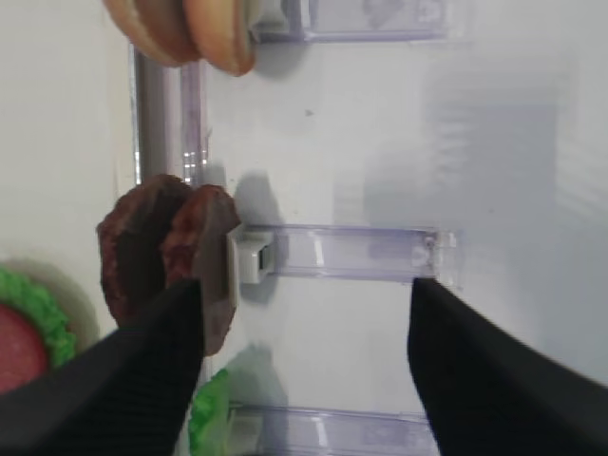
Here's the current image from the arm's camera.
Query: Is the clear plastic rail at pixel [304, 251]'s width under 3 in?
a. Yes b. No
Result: a
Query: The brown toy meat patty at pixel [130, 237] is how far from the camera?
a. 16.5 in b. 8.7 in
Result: b
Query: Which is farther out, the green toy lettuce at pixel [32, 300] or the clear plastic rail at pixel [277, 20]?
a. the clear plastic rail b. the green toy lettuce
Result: b
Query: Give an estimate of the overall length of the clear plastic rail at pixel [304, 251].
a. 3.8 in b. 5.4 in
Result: b
